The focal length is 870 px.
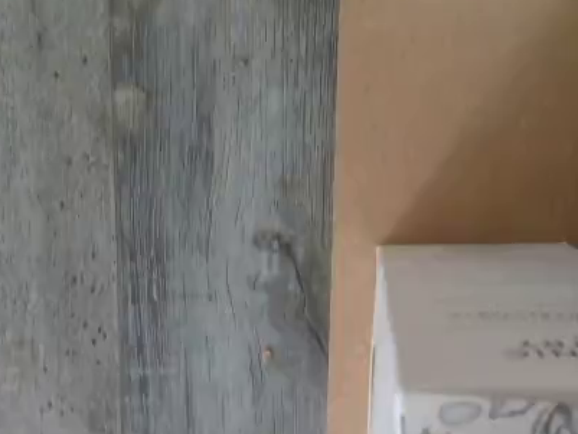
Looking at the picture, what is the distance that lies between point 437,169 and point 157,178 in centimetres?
13.0

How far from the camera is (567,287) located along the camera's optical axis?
0.640 feet

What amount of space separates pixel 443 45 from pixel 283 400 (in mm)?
172

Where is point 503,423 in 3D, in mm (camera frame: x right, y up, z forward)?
(28, -27, 112)

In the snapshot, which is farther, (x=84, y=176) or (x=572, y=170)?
(x=84, y=176)

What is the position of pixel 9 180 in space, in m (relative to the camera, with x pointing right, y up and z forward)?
(-0.114, 0.014, 0.371)

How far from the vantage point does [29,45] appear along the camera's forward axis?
0.365m

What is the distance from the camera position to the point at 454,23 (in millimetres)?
287

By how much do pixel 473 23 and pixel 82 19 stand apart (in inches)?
6.41

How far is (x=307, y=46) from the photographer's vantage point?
0.361 m

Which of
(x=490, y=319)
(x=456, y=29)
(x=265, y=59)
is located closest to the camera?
(x=490, y=319)

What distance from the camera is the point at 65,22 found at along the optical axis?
364 mm

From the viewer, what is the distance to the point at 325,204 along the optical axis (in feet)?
1.206

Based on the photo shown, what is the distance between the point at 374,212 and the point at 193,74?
11.2cm

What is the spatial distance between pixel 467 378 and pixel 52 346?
0.289 m

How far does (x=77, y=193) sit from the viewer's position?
371mm

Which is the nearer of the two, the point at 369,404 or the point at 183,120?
the point at 369,404

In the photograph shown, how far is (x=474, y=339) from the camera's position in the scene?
0.473ft

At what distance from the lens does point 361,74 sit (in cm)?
29.1

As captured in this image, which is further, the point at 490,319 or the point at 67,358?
the point at 67,358

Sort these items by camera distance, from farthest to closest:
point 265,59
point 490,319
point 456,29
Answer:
point 265,59, point 456,29, point 490,319

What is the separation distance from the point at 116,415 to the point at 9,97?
14.0cm

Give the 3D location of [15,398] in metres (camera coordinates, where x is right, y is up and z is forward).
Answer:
(-0.116, -0.078, 0.381)
